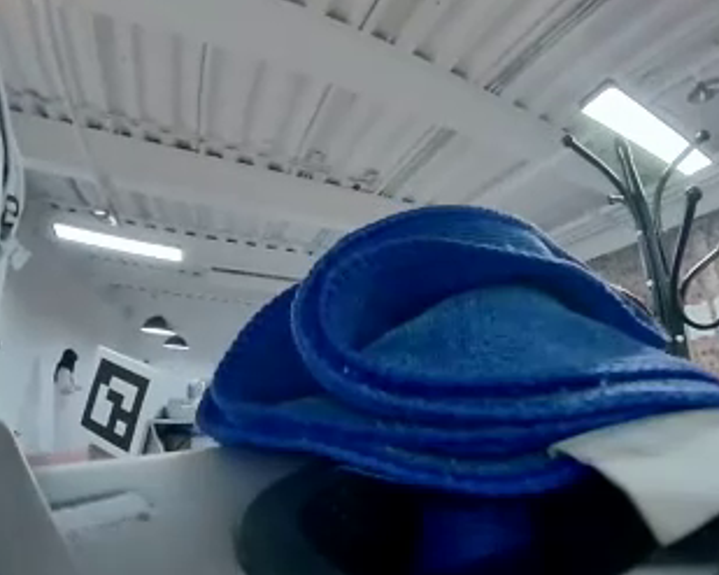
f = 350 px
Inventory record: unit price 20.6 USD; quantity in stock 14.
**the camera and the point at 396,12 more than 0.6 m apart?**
yes

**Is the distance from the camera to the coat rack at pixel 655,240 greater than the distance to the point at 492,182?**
no

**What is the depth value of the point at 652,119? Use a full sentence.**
The distance between the lens and the point at 652,119 is 1.06 m.

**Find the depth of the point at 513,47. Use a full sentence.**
The estimated depth of the point at 513,47 from the camera is 1.44 m.

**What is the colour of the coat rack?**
Black

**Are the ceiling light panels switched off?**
No, the ceiling light panels are switched on.

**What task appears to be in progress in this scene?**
The task appears to involve handling or folding a piece of cloth.

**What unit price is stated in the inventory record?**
The stated unit price is 20.6 USD.

